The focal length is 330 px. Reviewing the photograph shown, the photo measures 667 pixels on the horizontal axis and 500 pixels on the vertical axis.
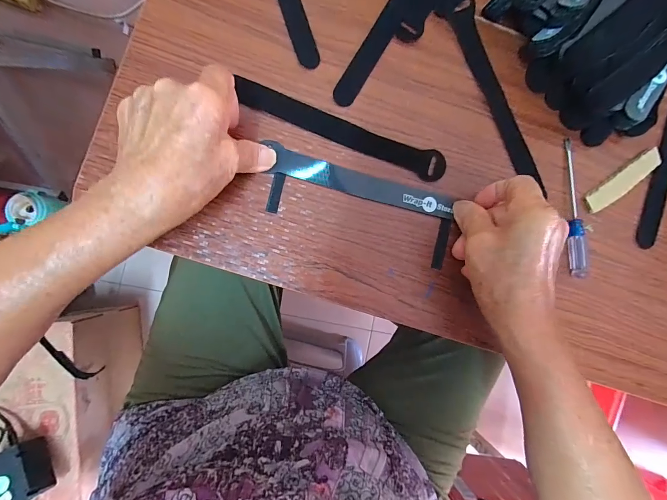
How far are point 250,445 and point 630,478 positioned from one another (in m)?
0.267

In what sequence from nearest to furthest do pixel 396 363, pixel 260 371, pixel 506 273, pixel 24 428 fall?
pixel 506 273, pixel 260 371, pixel 396 363, pixel 24 428

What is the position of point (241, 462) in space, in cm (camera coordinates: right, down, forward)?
(-6.9, 16.0, 24.4)

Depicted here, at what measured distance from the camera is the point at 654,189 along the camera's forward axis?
0.315m

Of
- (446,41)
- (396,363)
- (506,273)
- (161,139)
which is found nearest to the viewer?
(161,139)

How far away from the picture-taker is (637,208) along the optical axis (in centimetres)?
31.1

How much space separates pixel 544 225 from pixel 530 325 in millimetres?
67

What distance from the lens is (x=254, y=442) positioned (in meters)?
0.265

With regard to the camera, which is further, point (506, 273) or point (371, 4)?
point (371, 4)

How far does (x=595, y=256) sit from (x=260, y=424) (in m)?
0.340

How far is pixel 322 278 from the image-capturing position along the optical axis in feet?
0.904

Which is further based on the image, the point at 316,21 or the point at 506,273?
the point at 316,21

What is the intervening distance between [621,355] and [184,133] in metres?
0.405

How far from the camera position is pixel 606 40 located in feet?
0.896

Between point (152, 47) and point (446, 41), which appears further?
point (446, 41)

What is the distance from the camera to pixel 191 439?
0.272 meters

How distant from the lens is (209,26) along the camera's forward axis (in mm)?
273

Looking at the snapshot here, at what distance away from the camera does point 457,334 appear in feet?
0.936

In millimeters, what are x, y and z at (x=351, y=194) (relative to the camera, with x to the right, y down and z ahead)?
(15, -48, 282)

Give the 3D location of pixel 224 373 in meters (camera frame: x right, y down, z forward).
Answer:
(-0.114, 0.129, 0.341)

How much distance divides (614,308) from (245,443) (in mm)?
348

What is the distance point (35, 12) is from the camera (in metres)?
0.778

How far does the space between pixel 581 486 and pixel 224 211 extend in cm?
32.1
